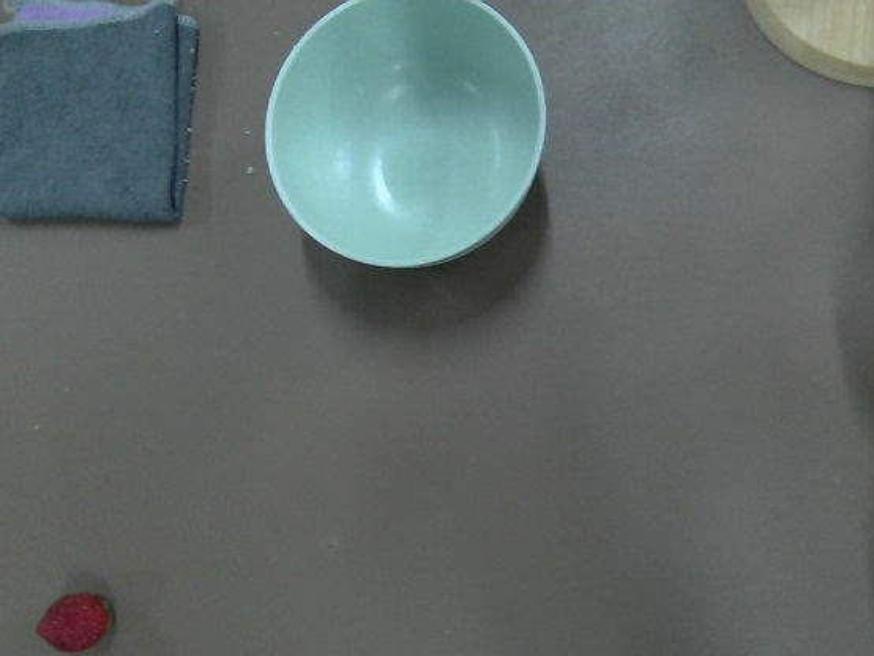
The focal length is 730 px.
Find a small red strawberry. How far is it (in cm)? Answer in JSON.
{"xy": [74, 623], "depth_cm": 37.7}
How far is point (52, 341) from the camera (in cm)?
41.5
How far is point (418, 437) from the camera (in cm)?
38.1
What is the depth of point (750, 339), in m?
0.36
